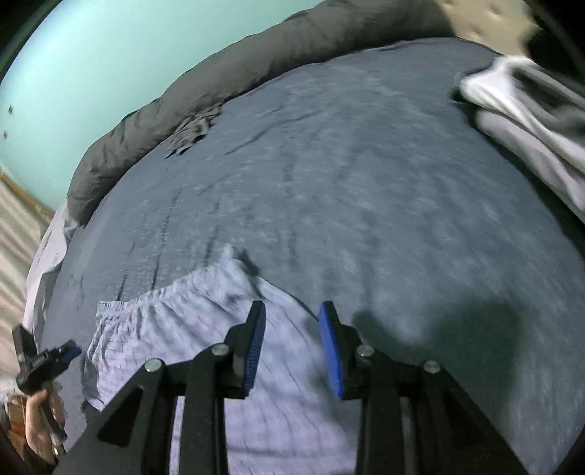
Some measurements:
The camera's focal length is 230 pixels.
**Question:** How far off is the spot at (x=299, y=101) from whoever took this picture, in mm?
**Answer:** 362 mm

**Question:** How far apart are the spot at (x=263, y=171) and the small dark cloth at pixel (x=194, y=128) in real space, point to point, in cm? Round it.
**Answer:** 38 cm

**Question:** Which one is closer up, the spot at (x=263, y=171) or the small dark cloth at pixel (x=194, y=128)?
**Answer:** the spot at (x=263, y=171)

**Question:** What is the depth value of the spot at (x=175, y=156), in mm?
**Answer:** 496 mm

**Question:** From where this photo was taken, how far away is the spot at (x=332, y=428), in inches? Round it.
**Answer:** 4 in

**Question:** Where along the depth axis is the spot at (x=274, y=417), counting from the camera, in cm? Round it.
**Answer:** 13 cm

